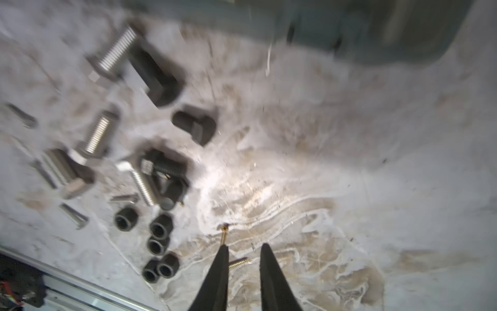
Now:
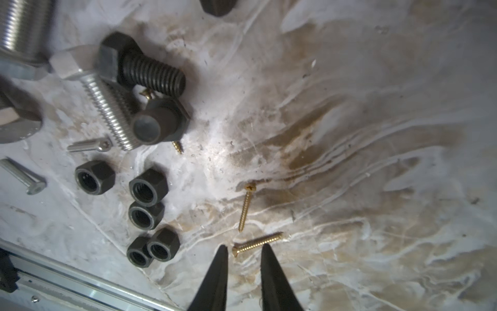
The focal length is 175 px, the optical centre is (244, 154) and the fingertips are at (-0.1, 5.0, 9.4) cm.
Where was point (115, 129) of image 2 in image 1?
[144, 193]
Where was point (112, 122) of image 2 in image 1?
[143, 190]
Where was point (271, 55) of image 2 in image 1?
[233, 159]
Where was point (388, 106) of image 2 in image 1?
[295, 187]
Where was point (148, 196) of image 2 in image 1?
[160, 233]
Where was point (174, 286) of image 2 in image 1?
[173, 299]
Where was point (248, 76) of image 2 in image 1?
[221, 168]
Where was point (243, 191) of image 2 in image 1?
[221, 230]
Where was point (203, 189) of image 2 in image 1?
[196, 228]
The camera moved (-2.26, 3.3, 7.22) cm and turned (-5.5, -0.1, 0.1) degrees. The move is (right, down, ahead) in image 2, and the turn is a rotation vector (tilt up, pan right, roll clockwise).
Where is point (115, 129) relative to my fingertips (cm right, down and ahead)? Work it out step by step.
Match in image 1: (144, 193)
Lens distortion: small, but non-square pixels can throw off triangulation
Depth by eye ~ 9.8 cm
Right of the camera = (x - centre x) * depth / focal length = (115 - 244) * 9.8 / 175 = -7.2 cm
Down from the camera = (y - centre y) * depth / focal length = (129 - 154) * 9.8 / 175 = -1.4 cm
Offset = (right, down, depth) - fingertips = (-7.2, -1.4, 9.8) - (-0.1, 5.0, 9.4) = (-7.1, -6.4, 0.4) cm
Between the fingers? no
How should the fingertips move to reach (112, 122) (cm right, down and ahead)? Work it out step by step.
Match in image 1: (143, 190)
Lens distortion: small, but non-square pixels can throw off triangulation
Depth by eye ~ 9.6 cm
Right of the camera = (x - centre x) * depth / focal length = (112 - 244) * 9.6 / 175 = -7.2 cm
Down from the camera = (y - centre y) * depth / focal length = (122 - 154) * 9.6 / 175 = -1.8 cm
Offset = (right, down, depth) - fingertips = (-7.2, -1.8, 9.6) - (-0.1, 5.0, 9.4) = (-7.1, -6.8, 0.2) cm
Between the fingers? no
